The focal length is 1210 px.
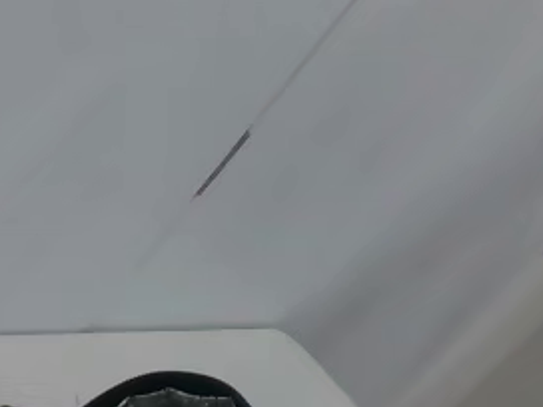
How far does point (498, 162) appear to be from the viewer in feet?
3.172

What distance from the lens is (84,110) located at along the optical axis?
1.672ft

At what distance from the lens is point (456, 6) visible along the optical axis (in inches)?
27.23

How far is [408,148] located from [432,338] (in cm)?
51.4

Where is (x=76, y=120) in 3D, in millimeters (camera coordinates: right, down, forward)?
(-81, -35, 511)

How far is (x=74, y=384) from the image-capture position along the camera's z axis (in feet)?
2.044

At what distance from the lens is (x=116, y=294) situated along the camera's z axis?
667mm

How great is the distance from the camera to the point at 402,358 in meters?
1.254

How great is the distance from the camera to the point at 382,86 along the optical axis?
70.6 centimetres

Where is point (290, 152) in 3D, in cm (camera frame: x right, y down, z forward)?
(1.0, -2.8, 68.4)

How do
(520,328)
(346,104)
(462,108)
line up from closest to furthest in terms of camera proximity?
1. (346,104)
2. (462,108)
3. (520,328)

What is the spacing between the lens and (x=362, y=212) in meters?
0.841

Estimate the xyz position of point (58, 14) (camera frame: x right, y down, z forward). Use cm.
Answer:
(-7.8, -7.0, 45.1)

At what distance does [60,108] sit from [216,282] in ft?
0.911

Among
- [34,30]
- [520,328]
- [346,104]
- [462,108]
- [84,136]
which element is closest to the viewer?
[34,30]

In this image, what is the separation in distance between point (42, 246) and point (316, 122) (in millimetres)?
183

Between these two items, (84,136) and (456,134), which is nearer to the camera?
(84,136)

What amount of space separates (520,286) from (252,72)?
2.772 feet

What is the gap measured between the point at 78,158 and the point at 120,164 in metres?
0.034

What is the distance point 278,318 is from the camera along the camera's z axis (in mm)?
888

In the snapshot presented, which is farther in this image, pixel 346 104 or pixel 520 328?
pixel 520 328

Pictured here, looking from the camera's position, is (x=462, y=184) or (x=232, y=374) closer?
(x=232, y=374)

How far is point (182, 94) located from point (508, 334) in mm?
1061
